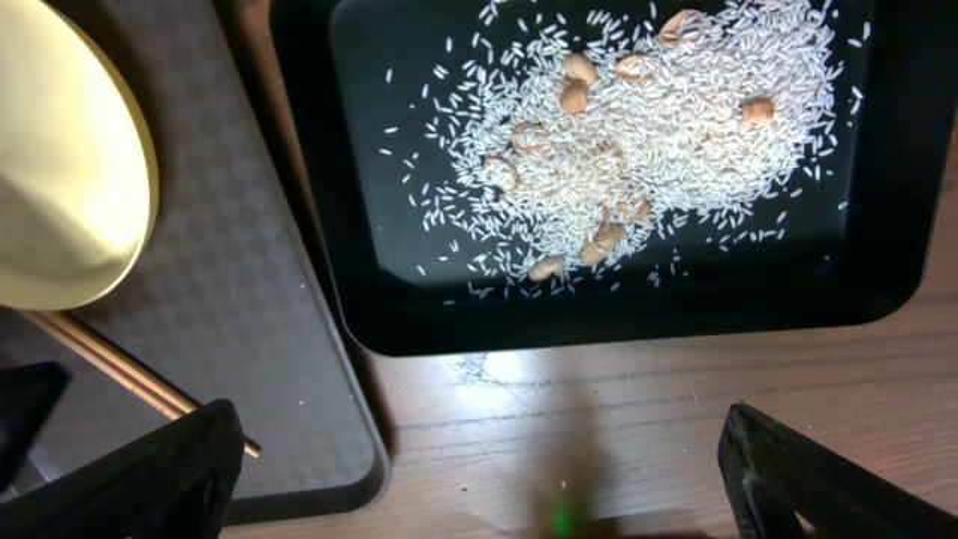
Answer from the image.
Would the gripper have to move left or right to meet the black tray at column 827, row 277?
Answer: right
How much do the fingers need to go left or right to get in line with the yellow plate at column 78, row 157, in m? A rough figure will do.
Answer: 0.23 meters to the left
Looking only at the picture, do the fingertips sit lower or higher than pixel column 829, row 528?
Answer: higher
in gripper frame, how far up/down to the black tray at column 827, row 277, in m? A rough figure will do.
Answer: 0.04 meters down
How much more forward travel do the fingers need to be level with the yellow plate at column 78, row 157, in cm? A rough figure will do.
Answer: 20 centimeters
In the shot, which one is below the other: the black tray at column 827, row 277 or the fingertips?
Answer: the fingertips
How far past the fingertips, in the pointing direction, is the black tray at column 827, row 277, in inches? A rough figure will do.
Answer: 6 inches
